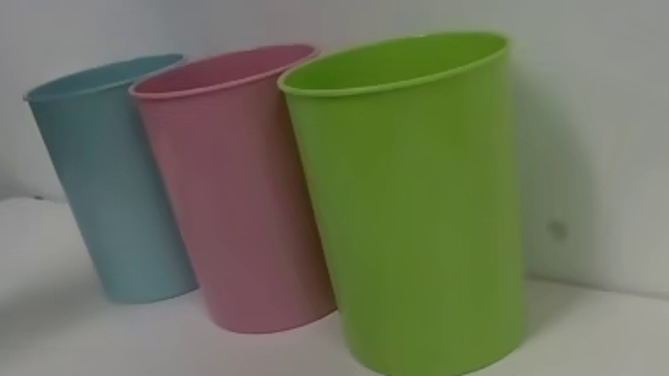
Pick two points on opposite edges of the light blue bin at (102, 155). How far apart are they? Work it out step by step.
Actual span ≈ 26.1 cm
Edges: (102, 67), (117, 300)
Span in the image = √((117 - 102)² + (300 - 67)²) = 233 px
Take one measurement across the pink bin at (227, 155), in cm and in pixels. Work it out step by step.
Actual span ≈ 26.7 cm
Edges: (223, 54), (243, 331)
Span in the image = √((243 - 223)² + (331 - 54)²) = 278 px
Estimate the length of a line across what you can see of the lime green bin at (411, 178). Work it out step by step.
Actual span ≈ 14.1 cm
Edges: (319, 222), (515, 194)
Span in the image = √((515 - 319)² + (222 - 194)²) = 198 px
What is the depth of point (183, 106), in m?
0.518
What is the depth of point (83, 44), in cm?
86.2
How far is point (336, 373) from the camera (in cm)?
54.5
